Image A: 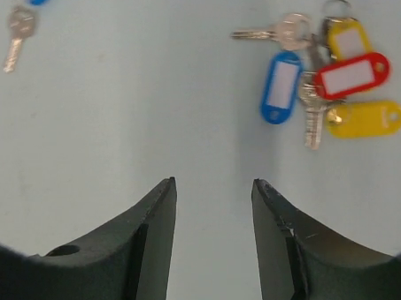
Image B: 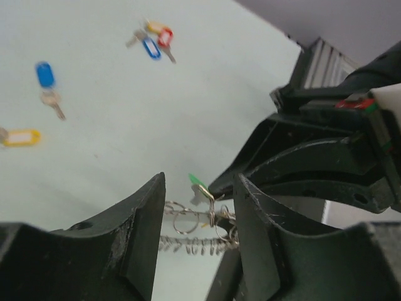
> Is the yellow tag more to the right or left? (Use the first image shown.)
Right
